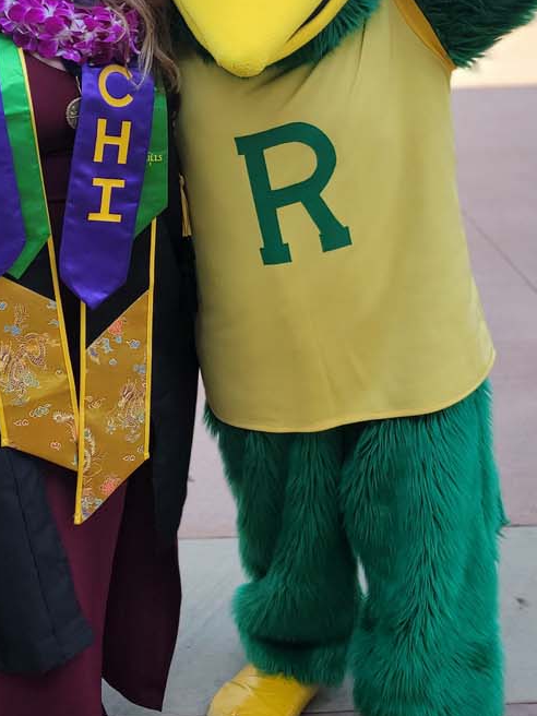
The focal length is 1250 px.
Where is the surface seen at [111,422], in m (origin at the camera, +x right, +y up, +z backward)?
(-0.27, -0.11, -2.16)

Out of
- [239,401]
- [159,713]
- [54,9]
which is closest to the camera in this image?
[54,9]

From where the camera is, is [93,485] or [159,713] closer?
[93,485]

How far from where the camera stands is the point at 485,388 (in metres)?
2.34

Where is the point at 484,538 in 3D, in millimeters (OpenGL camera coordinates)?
(381, -315, -2337)

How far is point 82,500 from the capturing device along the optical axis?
214cm

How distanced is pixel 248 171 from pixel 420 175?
11.5 inches

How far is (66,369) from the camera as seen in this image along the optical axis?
2.07 metres

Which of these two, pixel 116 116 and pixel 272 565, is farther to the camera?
pixel 272 565

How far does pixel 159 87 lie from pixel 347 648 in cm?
121

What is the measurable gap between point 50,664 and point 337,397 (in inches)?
25.6

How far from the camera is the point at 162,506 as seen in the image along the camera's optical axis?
2.31 meters

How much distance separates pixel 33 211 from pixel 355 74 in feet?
1.89

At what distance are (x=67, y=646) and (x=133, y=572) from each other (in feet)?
0.99

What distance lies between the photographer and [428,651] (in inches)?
90.9

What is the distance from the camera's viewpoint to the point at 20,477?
6.81 feet

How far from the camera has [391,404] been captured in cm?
219

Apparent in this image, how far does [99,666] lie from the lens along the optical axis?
7.65ft

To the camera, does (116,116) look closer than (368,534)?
Yes

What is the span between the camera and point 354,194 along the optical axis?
82.2 inches

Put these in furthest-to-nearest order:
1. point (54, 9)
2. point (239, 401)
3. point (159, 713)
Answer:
point (159, 713) > point (239, 401) > point (54, 9)

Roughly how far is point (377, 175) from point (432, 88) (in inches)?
7.5

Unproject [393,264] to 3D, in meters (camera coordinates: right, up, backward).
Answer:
(0.21, 0.16, -2.15)
